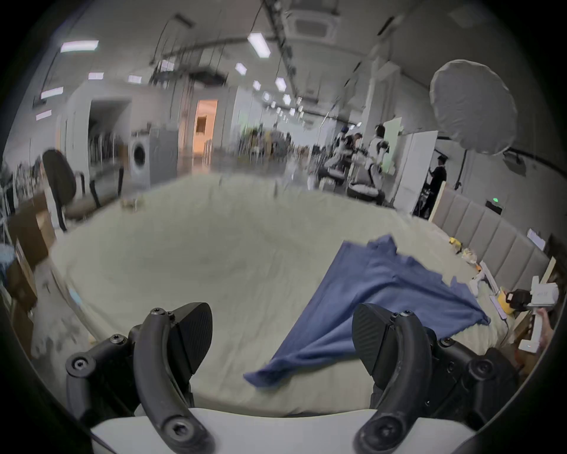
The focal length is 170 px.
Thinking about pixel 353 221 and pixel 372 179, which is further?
pixel 372 179

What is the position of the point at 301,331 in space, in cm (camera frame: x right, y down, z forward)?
(2.8, 17.2, 24.3)

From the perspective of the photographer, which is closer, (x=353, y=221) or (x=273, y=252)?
(x=273, y=252)

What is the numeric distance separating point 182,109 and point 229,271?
7950mm

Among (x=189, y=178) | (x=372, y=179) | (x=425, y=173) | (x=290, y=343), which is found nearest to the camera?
(x=290, y=343)

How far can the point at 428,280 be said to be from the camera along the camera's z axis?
1.334 ft

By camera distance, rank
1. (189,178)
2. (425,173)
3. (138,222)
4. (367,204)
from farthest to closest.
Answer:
(425,173) → (367,204) → (189,178) → (138,222)

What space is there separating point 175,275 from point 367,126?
21.013ft

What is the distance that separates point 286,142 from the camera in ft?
20.862

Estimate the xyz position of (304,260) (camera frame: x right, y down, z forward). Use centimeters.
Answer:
(5.1, 8.3, 41.8)

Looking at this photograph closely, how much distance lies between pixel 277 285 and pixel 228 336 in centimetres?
14.4

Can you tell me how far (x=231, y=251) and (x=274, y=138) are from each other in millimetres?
6977

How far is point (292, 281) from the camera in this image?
346 mm

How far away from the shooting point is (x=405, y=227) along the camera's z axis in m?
0.826

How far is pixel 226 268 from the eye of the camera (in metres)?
0.346

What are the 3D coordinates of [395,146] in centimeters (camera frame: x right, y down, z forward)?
(286.4, -207.3, 336.6)

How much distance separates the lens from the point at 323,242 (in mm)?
511

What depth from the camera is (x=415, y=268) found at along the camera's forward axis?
457 millimetres

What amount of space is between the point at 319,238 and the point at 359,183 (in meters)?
2.972

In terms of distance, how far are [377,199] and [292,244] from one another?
113.26 inches

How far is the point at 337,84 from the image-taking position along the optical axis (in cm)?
519.5

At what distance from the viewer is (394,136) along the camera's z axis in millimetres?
3102

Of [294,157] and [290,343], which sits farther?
[294,157]
